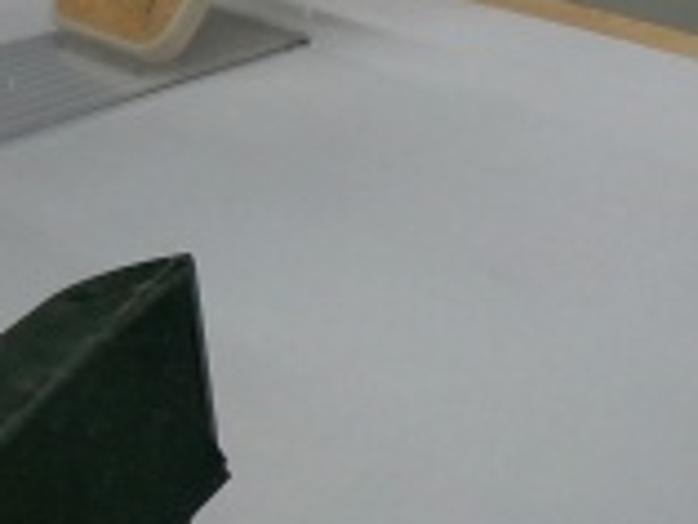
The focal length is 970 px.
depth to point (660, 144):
37.1cm
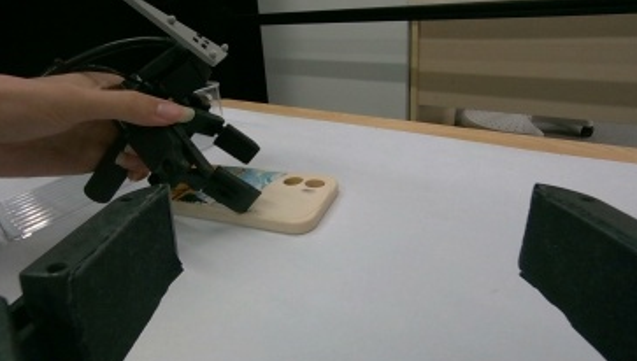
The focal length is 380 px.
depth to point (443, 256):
25.5cm
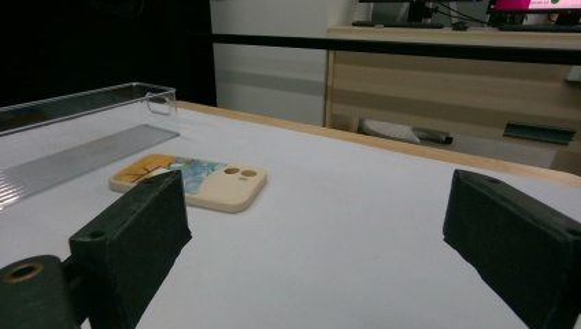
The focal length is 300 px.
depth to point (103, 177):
36.0cm
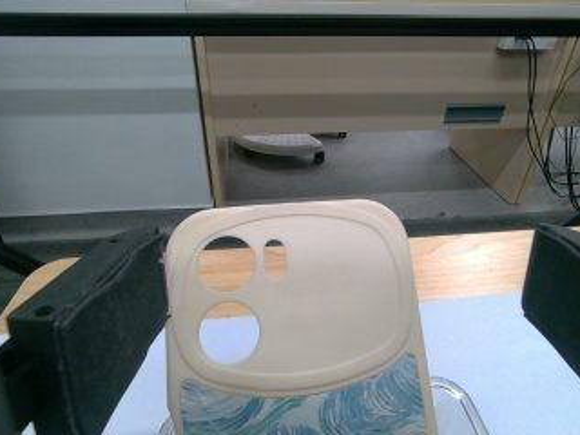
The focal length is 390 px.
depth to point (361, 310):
12.6cm
